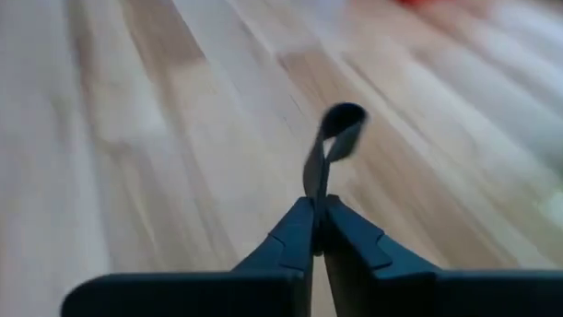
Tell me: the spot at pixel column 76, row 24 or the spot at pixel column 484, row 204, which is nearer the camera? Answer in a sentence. In the depth comparison of the spot at pixel column 76, row 24 and the spot at pixel column 484, row 204, the closer one is the spot at pixel column 484, row 204.
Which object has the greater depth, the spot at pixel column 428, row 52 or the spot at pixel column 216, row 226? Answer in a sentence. Measured from the camera, the farther of the spot at pixel column 428, row 52 and the spot at pixel column 216, row 226 is the spot at pixel column 428, row 52.
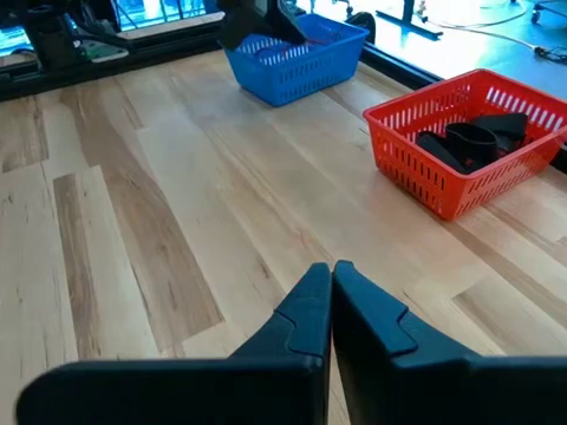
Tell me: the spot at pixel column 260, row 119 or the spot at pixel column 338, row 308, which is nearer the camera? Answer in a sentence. In the depth comparison of the spot at pixel column 260, row 119 and the spot at pixel column 338, row 308, the closer one is the spot at pixel column 338, row 308.
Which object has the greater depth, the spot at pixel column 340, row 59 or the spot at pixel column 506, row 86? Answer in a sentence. Measured from the camera, the farther of the spot at pixel column 340, row 59 and the spot at pixel column 506, row 86 is the spot at pixel column 340, row 59.
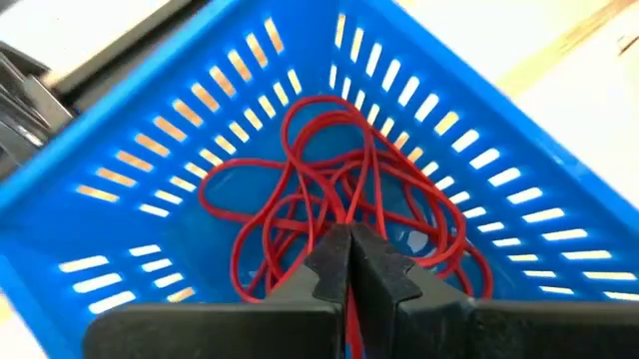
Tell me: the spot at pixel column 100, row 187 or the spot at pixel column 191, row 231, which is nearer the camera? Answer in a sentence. In the depth comparison of the spot at pixel column 100, row 187 and the spot at pixel column 191, row 231, the closer one is the spot at pixel column 100, row 187.
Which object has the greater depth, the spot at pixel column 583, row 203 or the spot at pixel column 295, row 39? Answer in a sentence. Measured from the camera, the farther of the spot at pixel column 583, row 203 and the spot at pixel column 295, row 39 is the spot at pixel column 295, row 39.
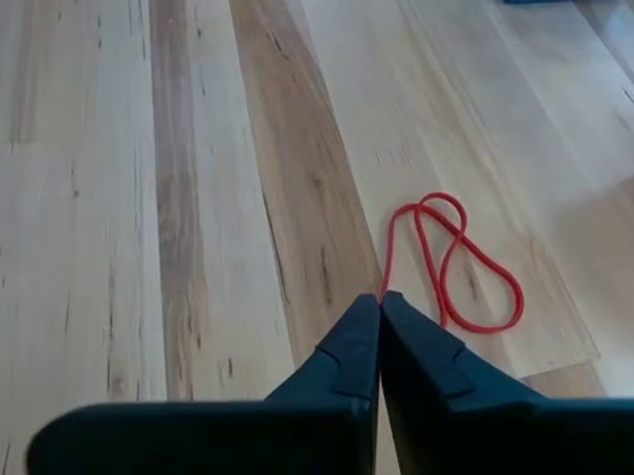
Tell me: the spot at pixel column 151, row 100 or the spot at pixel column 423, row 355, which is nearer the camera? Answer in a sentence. In the depth comparison of the spot at pixel column 151, row 100 and the spot at pixel column 423, row 355, the closer one is the spot at pixel column 423, row 355.
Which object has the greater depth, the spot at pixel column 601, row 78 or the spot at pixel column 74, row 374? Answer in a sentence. Measured from the camera, the farther of the spot at pixel column 601, row 78 and the spot at pixel column 74, row 374 is the spot at pixel column 601, row 78.
